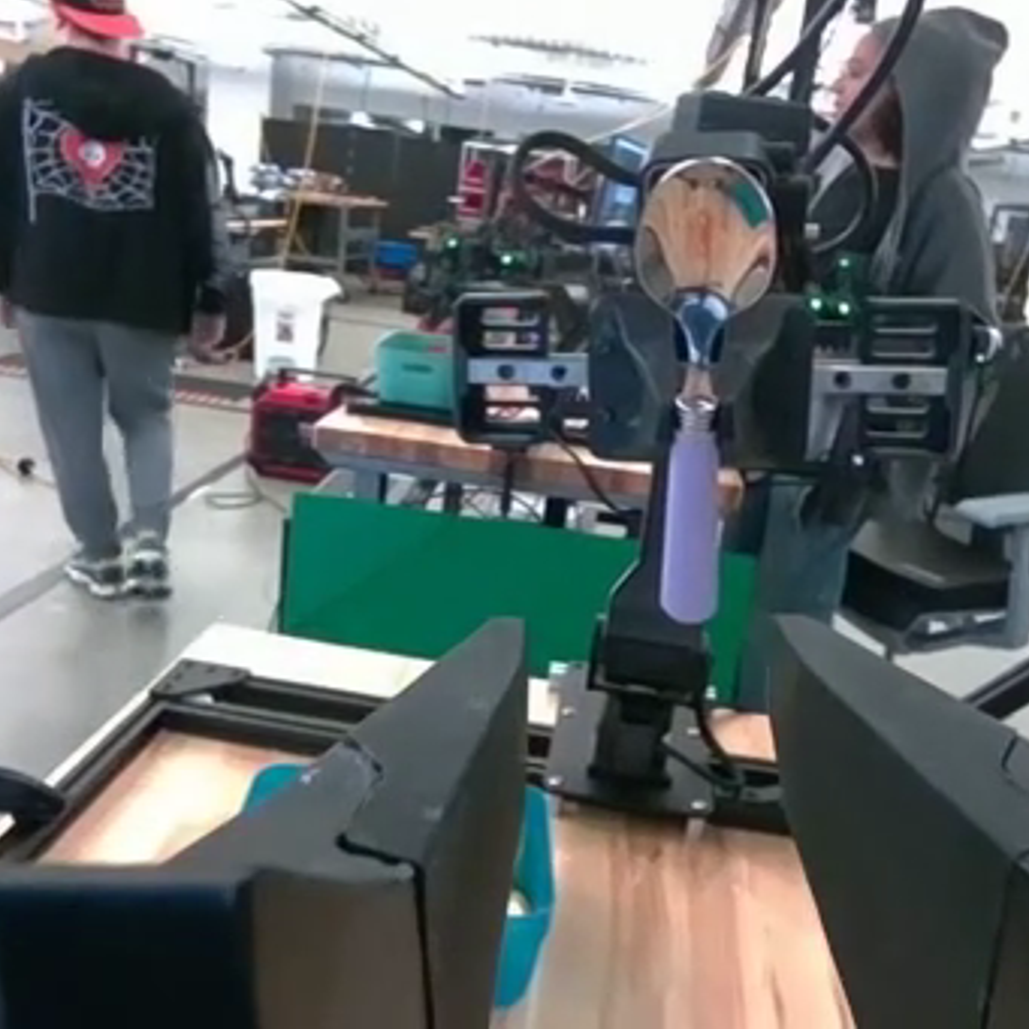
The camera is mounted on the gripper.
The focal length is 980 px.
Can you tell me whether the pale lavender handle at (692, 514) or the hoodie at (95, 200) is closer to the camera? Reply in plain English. The pale lavender handle is in front.
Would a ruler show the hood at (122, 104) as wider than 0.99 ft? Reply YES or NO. NO
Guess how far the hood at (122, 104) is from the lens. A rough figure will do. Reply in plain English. That's 8 ft.
